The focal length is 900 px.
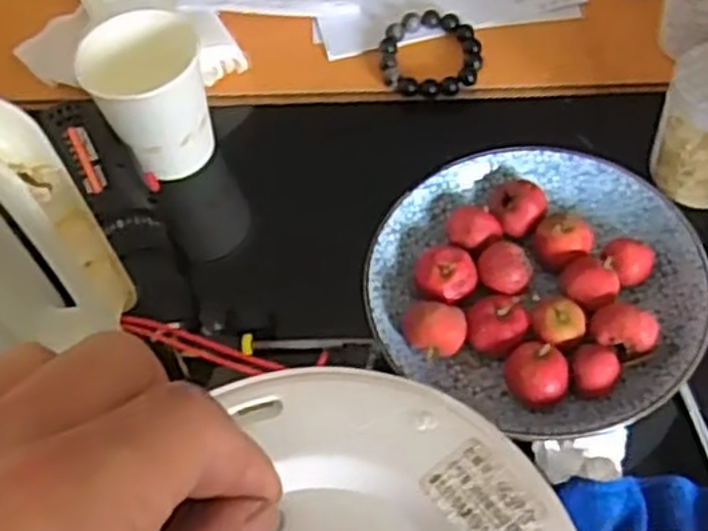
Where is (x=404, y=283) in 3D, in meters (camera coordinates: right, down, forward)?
(0.028, 0.010, 0.498)

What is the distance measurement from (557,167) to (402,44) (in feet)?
0.515

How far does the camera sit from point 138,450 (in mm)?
179

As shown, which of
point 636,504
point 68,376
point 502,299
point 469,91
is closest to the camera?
point 68,376

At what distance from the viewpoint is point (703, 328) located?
44.6 centimetres

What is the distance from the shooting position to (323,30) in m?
0.627

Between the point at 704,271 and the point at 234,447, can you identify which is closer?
the point at 234,447

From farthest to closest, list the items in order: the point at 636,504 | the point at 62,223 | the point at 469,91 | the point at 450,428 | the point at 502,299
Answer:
the point at 469,91 > the point at 502,299 > the point at 636,504 > the point at 62,223 > the point at 450,428

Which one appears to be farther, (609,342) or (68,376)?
(609,342)

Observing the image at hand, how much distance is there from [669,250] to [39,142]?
32.4cm

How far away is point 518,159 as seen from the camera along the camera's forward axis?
1.696ft

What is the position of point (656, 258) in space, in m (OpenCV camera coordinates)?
(0.167, -0.004, 0.490)

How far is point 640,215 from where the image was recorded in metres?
0.494

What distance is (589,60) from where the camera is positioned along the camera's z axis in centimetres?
58.6

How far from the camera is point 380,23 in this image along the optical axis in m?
0.622

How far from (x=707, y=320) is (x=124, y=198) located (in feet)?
1.051

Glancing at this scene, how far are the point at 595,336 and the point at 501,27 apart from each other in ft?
0.845

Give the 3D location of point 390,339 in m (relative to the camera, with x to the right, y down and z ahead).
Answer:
(0.019, 0.038, 0.469)

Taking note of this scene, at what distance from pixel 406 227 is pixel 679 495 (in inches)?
7.75

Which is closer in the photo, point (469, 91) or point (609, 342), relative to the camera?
point (609, 342)

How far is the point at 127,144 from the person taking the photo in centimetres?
54.8

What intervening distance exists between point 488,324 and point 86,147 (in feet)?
0.838

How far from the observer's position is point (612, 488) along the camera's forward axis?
42.4 cm
